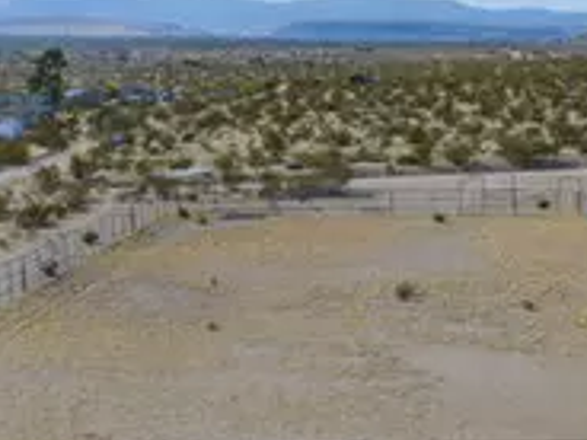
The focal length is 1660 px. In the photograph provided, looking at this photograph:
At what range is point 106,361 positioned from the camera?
27690 millimetres

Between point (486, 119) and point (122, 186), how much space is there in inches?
1034

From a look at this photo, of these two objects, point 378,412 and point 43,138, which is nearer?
point 378,412

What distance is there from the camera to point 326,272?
122ft

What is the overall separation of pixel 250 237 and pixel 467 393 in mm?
19509

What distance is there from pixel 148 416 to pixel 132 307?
9359 mm

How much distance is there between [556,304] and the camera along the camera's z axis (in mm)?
31843

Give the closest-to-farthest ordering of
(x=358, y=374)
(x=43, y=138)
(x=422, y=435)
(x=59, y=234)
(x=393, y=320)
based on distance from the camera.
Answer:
1. (x=422, y=435)
2. (x=358, y=374)
3. (x=393, y=320)
4. (x=59, y=234)
5. (x=43, y=138)

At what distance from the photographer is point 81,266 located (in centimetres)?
3816

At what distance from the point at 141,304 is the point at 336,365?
7252mm

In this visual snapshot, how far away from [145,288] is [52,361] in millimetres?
7359

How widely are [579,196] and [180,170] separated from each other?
58.8 ft

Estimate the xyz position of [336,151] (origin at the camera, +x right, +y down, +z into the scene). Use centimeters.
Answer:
(167, -265, 6475)

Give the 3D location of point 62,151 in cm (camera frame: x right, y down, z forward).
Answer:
(-964, -289, 7254)

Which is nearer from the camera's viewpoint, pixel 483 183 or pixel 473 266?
pixel 473 266

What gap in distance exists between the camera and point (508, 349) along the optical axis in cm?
2784

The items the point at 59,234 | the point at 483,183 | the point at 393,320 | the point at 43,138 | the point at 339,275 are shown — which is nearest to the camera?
the point at 393,320

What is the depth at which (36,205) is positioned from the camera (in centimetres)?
4899

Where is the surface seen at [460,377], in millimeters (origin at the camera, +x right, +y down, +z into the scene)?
(2570, 2441, 25581)

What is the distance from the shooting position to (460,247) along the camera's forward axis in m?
40.6

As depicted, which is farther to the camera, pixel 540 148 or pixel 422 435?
pixel 540 148

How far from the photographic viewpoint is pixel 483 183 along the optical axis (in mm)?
55716

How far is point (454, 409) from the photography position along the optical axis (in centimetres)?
2334
